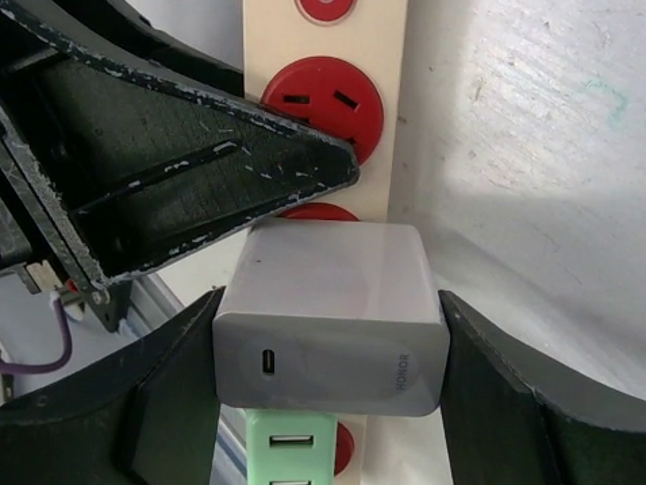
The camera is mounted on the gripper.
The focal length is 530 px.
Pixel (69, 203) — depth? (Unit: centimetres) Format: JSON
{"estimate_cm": 14.5}
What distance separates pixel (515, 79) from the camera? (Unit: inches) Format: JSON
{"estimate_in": 6.0}
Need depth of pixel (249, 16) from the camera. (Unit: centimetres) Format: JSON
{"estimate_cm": 14.7}
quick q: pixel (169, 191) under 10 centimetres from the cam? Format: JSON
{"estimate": false}
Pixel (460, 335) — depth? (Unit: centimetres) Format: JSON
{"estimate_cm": 11.3}
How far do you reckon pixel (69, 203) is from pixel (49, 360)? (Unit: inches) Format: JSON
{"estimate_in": 20.0}
